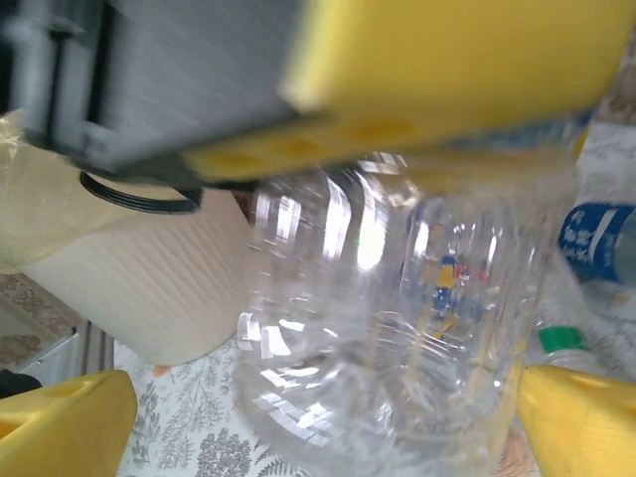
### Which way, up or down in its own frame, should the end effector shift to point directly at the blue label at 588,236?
Move down.

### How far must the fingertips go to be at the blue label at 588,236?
Something like 12.0 inches.

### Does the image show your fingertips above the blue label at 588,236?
No.

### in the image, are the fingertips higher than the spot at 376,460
Yes.

